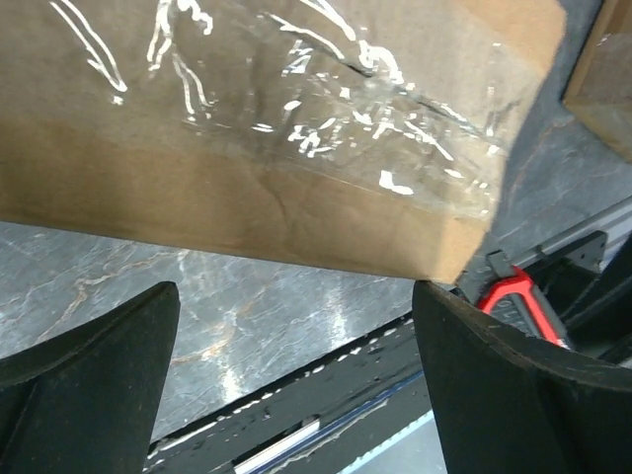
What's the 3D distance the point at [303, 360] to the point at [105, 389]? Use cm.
Estimated: 20.9 centimeters.
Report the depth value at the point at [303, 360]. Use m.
The depth is 0.291 meters.
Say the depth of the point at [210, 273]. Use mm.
230 millimeters from the camera.
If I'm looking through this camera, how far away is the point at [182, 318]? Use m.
That's 0.229 meters.
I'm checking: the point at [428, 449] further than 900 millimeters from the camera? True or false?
false
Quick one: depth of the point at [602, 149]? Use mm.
431 millimeters, roughly.
